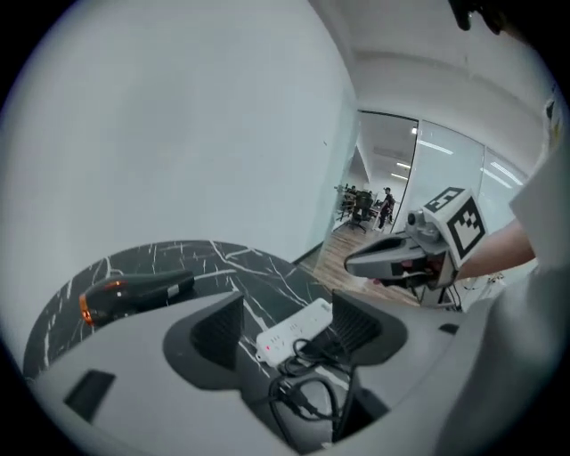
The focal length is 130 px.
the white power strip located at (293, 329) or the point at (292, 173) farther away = point at (292, 173)
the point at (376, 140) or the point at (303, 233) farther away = point at (376, 140)
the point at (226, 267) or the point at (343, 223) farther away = point at (343, 223)
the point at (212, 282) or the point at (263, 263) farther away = point at (263, 263)
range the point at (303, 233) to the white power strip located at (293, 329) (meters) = 1.245
